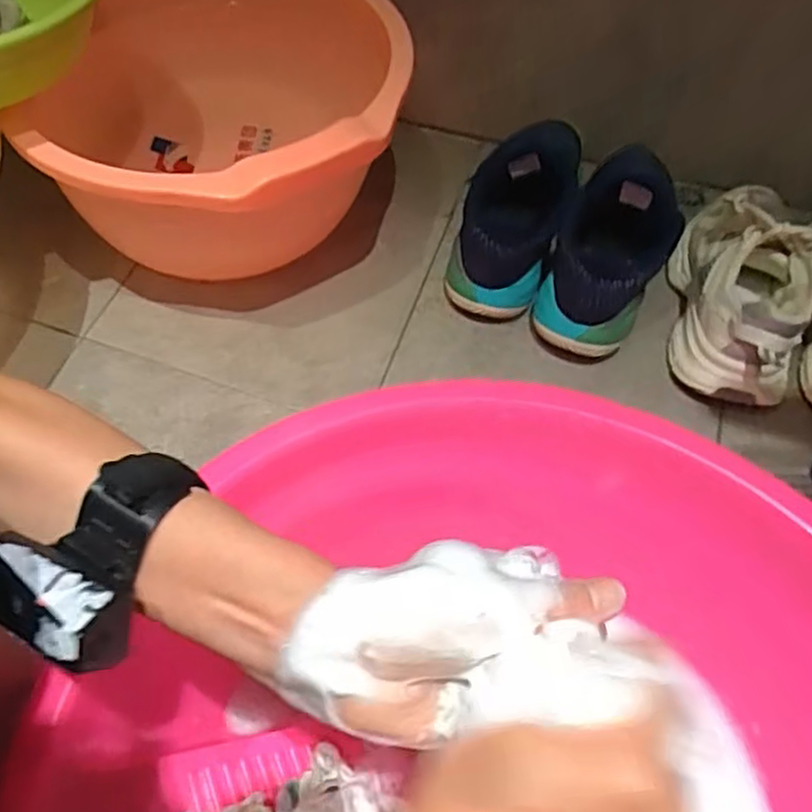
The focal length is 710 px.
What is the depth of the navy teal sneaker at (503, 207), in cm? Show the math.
Edge pixels: (549, 119), (472, 315)
Real size parallel to the image plane ≈ 21.9 cm
Size in pixels = √((549 - 472)² + (315 - 119)²) = 211 px
Distance from the camera = focal length · real size / size in pixels = 710 · 21.9 / 211 = 73.7 cm
